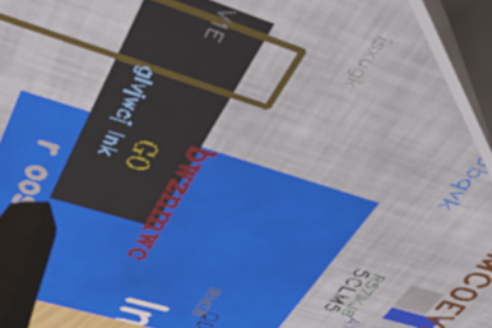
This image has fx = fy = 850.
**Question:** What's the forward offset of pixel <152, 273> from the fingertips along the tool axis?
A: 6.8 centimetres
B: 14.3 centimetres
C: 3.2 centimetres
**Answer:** B

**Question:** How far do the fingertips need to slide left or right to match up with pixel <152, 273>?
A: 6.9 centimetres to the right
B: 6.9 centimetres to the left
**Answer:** B

